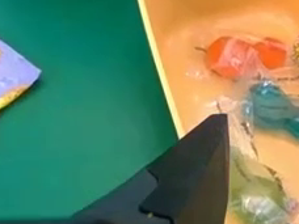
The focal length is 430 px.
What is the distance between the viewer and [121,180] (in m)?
0.213

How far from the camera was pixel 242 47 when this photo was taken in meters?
0.231

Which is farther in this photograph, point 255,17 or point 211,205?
point 255,17

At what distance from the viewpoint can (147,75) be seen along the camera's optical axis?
0.236 meters

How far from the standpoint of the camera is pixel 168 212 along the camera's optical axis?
6.3 centimetres

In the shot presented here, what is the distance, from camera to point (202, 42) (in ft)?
0.777

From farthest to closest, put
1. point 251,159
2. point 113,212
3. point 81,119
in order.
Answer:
point 81,119 → point 251,159 → point 113,212

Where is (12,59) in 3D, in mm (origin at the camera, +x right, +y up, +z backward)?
(-67, 27, -235)

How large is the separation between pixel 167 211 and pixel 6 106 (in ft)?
0.593

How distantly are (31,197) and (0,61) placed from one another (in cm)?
7.1

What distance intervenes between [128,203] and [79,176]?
151 millimetres

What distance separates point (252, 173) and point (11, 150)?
113mm

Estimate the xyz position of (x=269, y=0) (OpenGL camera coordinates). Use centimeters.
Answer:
(6.9, 6.5, -23.6)

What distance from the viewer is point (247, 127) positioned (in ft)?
0.701

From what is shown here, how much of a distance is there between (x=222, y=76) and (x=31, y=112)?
97mm

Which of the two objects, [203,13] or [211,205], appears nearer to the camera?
[211,205]

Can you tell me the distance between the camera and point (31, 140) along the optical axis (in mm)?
222

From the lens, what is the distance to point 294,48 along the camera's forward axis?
22.8 cm

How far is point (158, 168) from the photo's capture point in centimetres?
7.8

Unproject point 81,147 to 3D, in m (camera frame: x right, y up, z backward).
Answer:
(-0.031, -0.016, -0.220)

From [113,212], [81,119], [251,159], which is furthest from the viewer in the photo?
[81,119]

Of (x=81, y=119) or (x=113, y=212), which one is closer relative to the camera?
(x=113, y=212)

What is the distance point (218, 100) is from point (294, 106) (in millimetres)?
40
